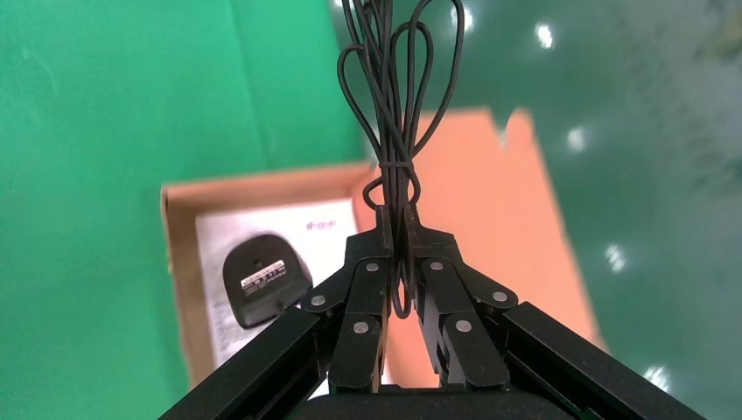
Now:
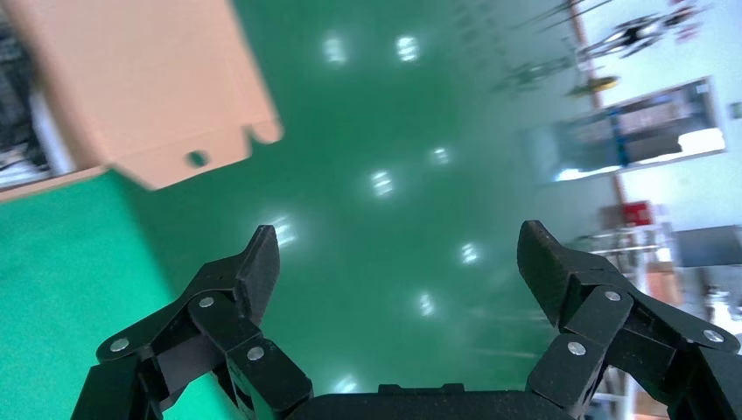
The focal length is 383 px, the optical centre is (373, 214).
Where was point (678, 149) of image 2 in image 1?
out of view
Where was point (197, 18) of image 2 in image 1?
[520, 217]
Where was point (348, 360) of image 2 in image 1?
out of view
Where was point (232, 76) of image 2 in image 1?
[551, 282]
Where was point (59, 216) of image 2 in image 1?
out of view
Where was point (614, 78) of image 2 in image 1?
out of view
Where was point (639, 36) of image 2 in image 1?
out of view
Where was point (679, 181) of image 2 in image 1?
out of view
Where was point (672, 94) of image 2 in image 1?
out of view
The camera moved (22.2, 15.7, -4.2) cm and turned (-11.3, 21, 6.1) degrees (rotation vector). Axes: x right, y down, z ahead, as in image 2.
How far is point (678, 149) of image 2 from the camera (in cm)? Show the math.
Same point in image 1: out of view, so can't triangulate
Depth by eye ≈ 403.7 cm
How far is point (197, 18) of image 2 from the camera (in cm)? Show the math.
Same point in image 1: (520, 217)
Lens distortion: small
With the camera's turn undone = (520, 217) rotated by (11.3, -21, -6.1) degrees = (370, 135)
Shift in x = 370 − 197 = 173 px
Pixels from centre = 370 − 373 = -3 px
Depth = (focal length × move right − pixels from centre × move ahead) ÷ shift = (383 × 22.2 − (-3) × (-4.2)) ÷ 173 = (8502.6 − 12.6) ÷ 173 = 8490 ÷ 173 = 49.1 cm
